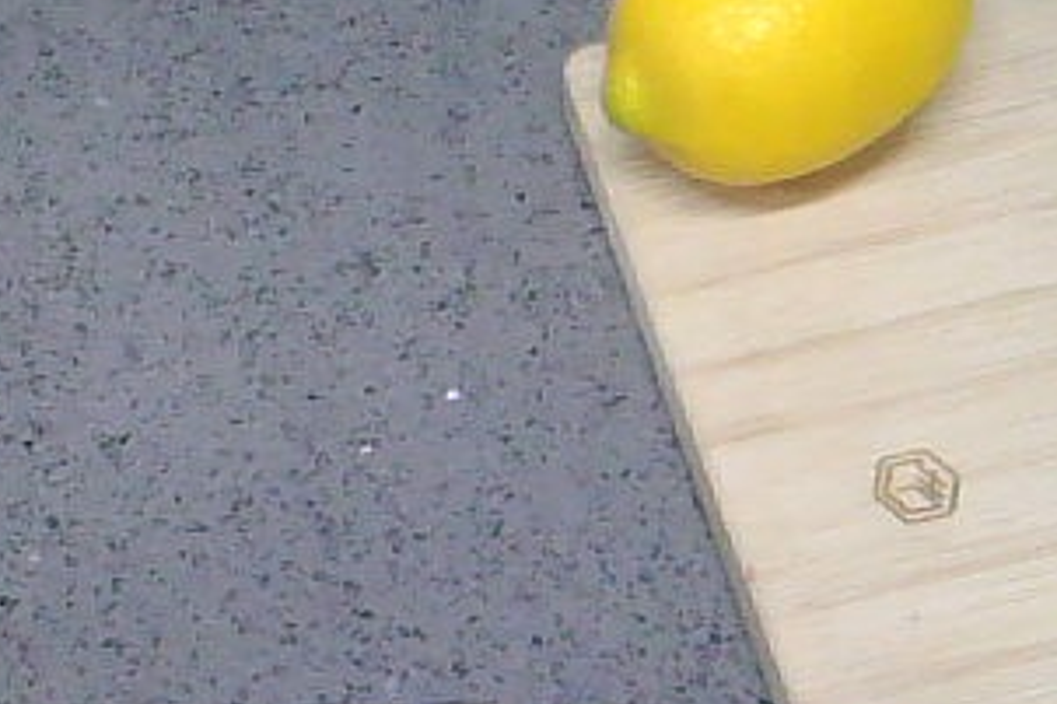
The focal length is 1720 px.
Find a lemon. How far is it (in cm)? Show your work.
Location: (792, 12)
Edge pixels: (610, 21), (967, 21)
Size in pixels = 967 - 610 = 357 px
Actual size ≈ 7.6 cm
Distance = focal length × actual size / size in pixels = 1720 × 7.6 / 357 = 36.6 cm
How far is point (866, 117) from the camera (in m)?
0.370
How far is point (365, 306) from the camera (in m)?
0.423
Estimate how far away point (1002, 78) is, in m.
0.415
